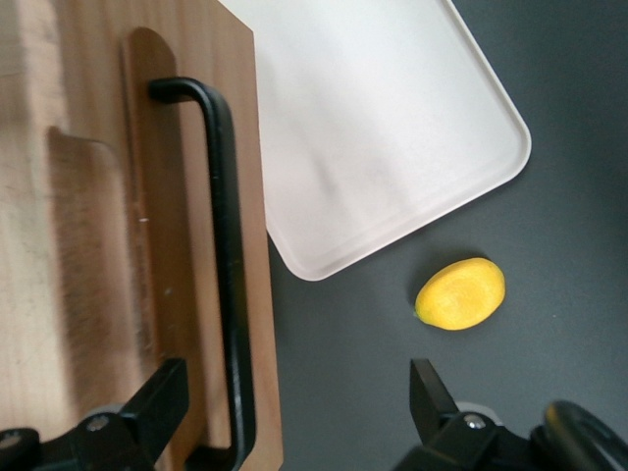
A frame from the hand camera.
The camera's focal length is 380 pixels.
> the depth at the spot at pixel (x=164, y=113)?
Somewhere near 16.5 centimetres.
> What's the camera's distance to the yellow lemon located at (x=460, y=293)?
I'd estimate 33.7 centimetres.
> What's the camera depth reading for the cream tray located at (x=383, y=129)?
Depth: 37.7 centimetres.
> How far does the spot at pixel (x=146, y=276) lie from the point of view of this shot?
14.9 centimetres from the camera.
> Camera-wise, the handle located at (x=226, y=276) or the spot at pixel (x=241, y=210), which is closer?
The handle located at (x=226, y=276) is nearer the lens.
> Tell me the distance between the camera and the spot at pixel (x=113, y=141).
It's roughly 13.9 centimetres from the lens.
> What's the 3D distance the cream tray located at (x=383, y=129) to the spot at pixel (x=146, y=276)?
roughly 29.1 centimetres
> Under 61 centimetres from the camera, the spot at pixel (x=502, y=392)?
Yes
